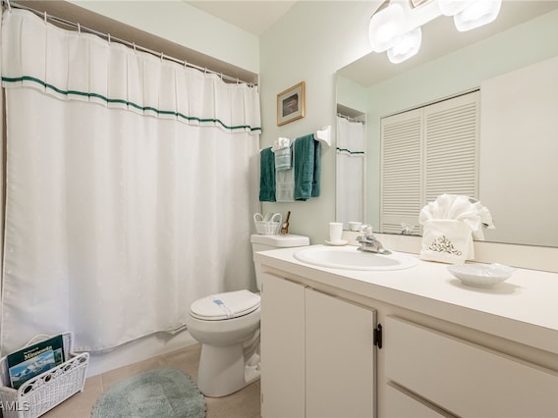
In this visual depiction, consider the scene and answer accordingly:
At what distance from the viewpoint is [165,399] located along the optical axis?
4.17 ft

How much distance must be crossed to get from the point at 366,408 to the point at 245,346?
3.28ft

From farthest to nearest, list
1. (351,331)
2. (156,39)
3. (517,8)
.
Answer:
1. (156,39)
2. (517,8)
3. (351,331)

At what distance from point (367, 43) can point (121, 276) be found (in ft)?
6.53

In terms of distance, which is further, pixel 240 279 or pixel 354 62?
pixel 240 279

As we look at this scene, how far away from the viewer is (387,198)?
127cm

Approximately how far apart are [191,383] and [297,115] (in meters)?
1.83

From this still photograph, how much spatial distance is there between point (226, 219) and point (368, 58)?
1441 millimetres

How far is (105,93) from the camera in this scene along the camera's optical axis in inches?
58.3

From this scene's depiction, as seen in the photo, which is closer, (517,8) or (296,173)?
(517,8)

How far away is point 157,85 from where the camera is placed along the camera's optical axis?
5.47 ft

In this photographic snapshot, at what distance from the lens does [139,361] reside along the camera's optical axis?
5.31 ft

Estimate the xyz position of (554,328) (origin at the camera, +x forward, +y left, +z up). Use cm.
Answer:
(44, -49, -21)

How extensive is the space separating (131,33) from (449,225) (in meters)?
2.12

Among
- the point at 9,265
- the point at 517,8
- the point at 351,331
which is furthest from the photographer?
the point at 9,265

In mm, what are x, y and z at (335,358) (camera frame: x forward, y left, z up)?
(781, -179, -476)

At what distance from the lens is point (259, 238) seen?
1.73 metres

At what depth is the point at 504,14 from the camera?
920 mm

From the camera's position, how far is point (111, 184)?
1508 mm

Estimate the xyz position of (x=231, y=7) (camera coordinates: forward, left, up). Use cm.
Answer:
(178, 35, 147)

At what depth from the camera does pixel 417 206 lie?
116 cm

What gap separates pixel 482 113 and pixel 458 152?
0.16 meters

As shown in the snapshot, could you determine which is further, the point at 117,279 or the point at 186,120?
the point at 186,120
